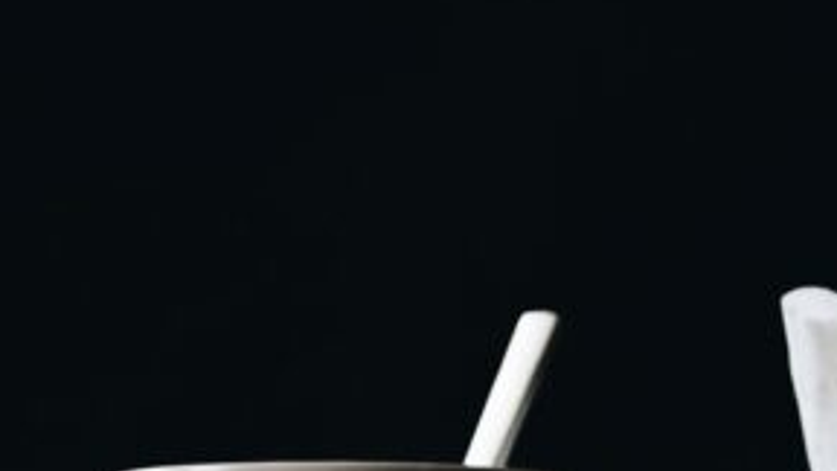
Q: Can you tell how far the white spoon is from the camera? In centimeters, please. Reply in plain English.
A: 57.5cm from the camera.
